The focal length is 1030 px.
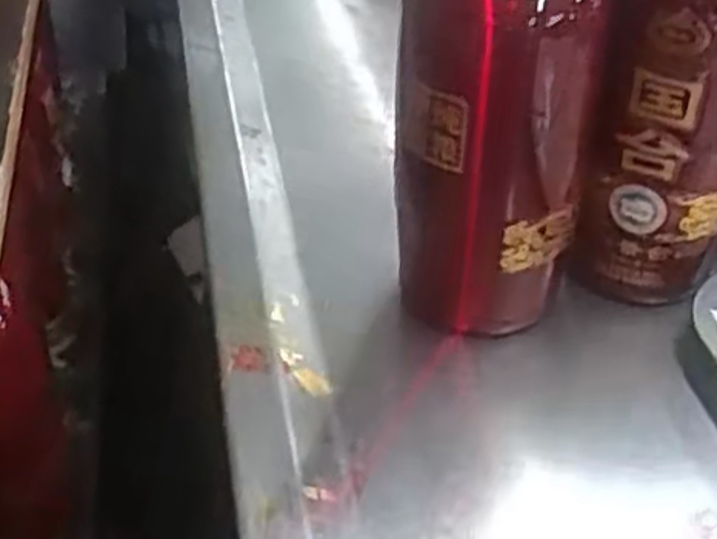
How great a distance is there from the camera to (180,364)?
1072 millimetres

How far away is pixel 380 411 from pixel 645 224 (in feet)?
0.476

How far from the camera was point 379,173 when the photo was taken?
161.8 cm

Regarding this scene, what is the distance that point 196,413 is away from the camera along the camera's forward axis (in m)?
1.084

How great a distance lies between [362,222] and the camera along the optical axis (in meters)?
1.689

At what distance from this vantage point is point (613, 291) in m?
0.488

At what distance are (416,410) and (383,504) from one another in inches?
1.96

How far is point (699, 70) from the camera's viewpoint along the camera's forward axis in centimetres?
40.6

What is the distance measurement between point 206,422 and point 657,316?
690 mm

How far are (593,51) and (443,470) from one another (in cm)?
18.0

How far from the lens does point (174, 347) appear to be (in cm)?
106.9

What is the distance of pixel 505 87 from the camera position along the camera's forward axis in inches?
16.90

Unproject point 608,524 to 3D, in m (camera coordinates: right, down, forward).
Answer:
(0.096, 0.098, 0.388)

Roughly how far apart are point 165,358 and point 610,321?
0.669 meters

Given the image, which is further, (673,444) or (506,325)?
(506,325)

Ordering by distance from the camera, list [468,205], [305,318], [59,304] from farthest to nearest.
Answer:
[59,304] > [305,318] > [468,205]

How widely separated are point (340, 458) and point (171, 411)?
0.695 metres

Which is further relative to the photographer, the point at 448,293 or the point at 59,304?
the point at 59,304

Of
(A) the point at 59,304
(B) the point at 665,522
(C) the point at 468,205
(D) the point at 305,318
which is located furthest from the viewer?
(A) the point at 59,304

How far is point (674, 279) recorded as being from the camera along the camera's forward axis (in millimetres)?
481

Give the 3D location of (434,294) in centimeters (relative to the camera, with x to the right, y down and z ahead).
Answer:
(3.5, 1.2, 47.0)

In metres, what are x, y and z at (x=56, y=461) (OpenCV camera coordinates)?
(-0.158, 0.100, 0.558)
